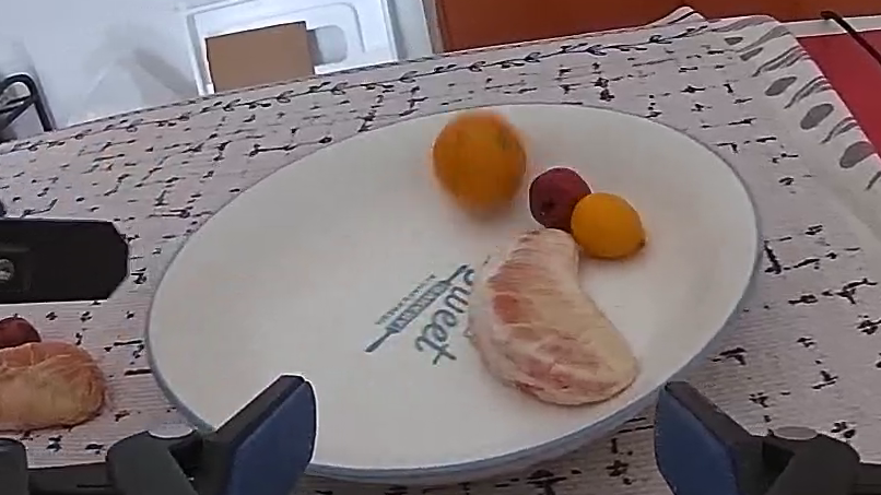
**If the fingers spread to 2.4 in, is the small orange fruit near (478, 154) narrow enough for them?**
yes

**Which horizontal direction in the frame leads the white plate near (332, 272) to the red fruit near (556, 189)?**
right

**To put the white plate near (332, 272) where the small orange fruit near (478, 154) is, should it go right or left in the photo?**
right

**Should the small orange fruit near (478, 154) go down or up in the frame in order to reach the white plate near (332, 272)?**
down

